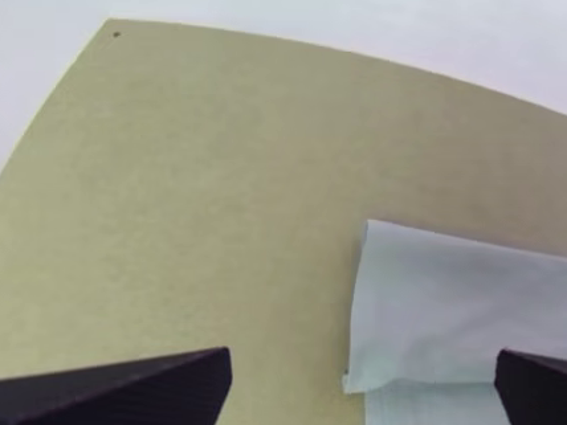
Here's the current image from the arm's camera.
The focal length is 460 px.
The folded strip at [553, 305] appears at a camera distance of 28 cm.
In camera coordinates, pixel [530, 40] has a depth of 36 cm.
The range from the camera to pixel [199, 423] is 9 cm.
The distance from the camera to pixel [249, 209] exceeds that to pixel [167, 327] by 5 cm.
The depth at pixel [444, 97] is 38 cm.
distance from pixel [1, 73] to the folded strip at [553, 305] is roughly 65 cm
Pixel [1, 73] and pixel [466, 329] differ in depth, and the closer of them is pixel [466, 329].
